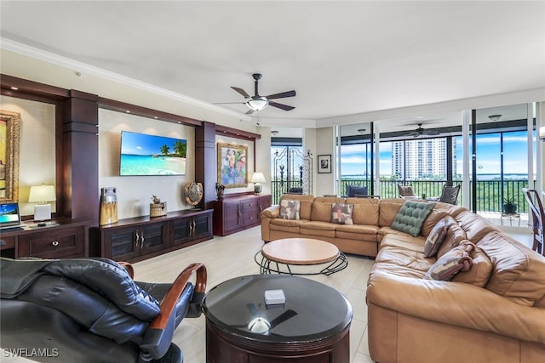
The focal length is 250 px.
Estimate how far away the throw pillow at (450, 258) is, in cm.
172.2
